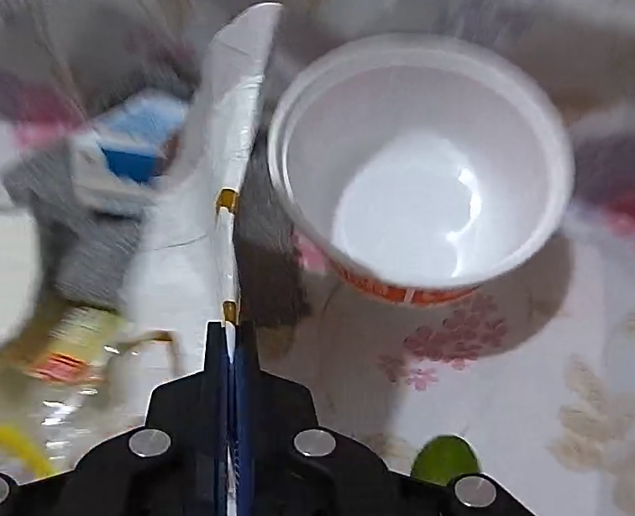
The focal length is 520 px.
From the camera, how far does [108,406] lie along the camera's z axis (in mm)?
223

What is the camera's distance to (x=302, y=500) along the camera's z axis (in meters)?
0.07

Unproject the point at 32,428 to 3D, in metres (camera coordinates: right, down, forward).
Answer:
(-0.130, 0.084, 0.209)

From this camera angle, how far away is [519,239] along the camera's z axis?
215 mm

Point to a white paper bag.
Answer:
(235, 135)

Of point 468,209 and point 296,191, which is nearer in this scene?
point 296,191

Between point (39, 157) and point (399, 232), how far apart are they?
0.792 ft

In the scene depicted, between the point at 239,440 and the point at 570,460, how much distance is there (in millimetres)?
191

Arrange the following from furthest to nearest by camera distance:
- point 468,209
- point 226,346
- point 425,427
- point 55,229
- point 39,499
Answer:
point 468,209 > point 55,229 > point 425,427 > point 226,346 > point 39,499

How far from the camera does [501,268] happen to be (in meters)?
0.20

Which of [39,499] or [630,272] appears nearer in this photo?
[39,499]

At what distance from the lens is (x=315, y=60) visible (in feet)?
0.96

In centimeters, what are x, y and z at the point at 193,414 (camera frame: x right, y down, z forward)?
(-2.1, 2.8, 8.8)

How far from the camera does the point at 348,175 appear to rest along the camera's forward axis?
30.5cm

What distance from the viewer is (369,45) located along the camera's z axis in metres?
0.27

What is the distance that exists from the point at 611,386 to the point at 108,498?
0.25 metres

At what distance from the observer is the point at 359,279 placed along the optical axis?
8.54 inches

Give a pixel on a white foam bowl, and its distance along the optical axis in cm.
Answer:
[424,169], 30.6 cm

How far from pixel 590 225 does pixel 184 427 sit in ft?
0.97
